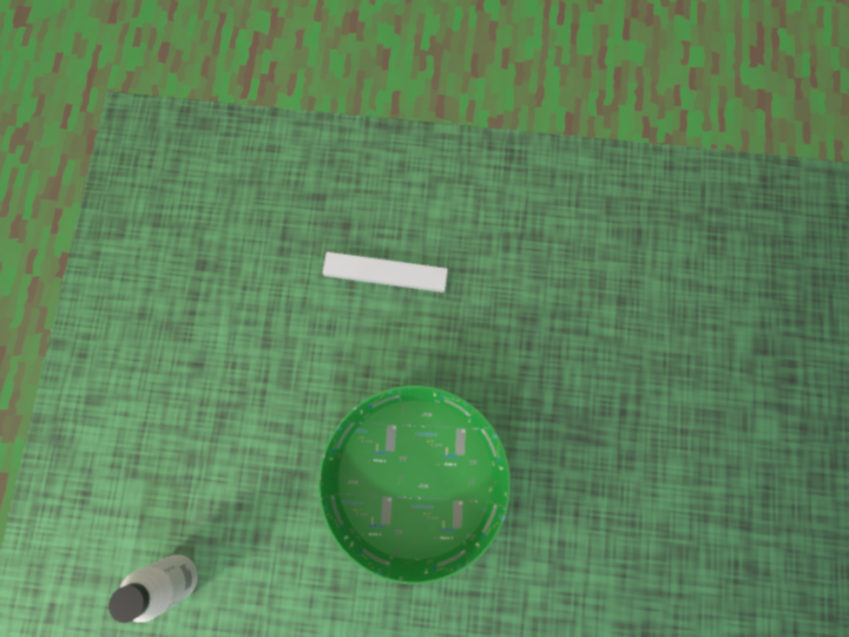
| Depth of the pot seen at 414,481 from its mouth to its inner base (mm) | 68 |
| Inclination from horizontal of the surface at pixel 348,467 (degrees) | 0 |
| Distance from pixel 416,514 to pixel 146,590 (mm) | 258 |
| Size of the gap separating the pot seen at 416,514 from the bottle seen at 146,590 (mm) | 153 |
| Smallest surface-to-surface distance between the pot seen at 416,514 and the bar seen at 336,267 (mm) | 119 |
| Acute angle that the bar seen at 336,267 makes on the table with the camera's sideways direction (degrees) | 8 |
